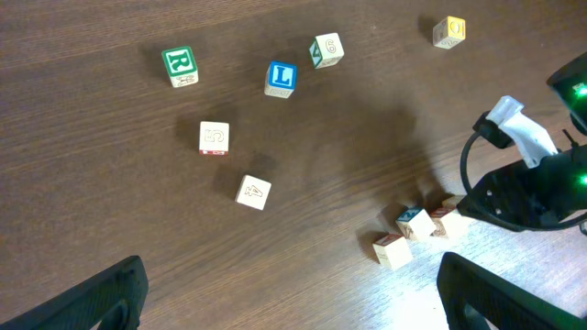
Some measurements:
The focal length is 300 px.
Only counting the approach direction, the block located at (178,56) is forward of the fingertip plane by 264 mm.
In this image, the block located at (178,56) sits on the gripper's left.
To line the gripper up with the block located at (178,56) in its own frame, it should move 124 mm to the left and 38 mm up.
